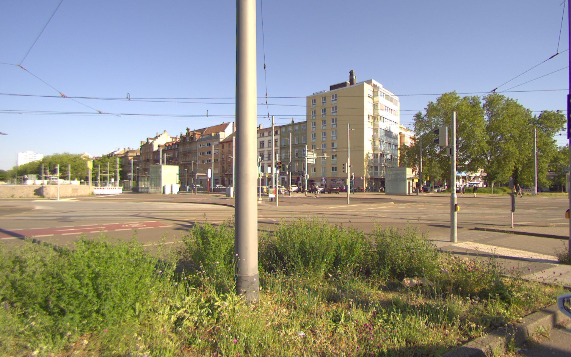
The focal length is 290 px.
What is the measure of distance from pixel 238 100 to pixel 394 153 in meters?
75.0

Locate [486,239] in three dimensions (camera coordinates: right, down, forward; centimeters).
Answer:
(545, 156, 802)

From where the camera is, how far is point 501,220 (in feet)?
39.2

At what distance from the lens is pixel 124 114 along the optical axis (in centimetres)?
1920

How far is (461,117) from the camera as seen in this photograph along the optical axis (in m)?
53.4

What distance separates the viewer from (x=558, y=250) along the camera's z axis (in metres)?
5.89

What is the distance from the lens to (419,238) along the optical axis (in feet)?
27.5

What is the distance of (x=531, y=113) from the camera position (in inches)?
2481

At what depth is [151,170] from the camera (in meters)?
44.3

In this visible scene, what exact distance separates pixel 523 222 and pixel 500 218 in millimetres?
1254

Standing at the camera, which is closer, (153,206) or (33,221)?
(33,221)

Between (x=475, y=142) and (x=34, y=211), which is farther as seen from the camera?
(x=475, y=142)

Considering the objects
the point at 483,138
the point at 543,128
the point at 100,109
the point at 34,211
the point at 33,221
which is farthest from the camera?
the point at 543,128

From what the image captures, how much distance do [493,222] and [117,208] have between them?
1880 cm

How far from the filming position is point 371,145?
218ft

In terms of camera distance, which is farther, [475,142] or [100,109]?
[475,142]

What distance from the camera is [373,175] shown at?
66091 mm

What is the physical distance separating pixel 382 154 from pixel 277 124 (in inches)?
1122

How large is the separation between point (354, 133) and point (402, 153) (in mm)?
11068

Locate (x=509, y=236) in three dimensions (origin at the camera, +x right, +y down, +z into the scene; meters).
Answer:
(6.55, 1.57, 8.65)

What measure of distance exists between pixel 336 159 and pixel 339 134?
5.56 meters

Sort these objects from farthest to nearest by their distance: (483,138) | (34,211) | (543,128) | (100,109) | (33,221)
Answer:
(543,128) > (483,138) > (100,109) > (34,211) > (33,221)

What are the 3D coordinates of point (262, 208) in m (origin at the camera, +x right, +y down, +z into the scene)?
(-1.53, 1.60, 17.63)
